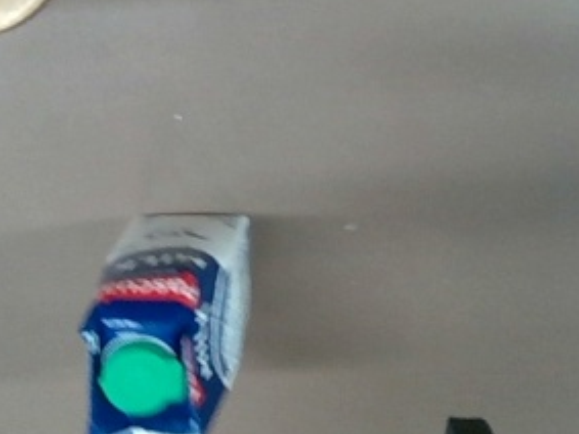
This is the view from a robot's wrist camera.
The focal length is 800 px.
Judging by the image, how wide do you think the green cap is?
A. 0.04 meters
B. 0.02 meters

A

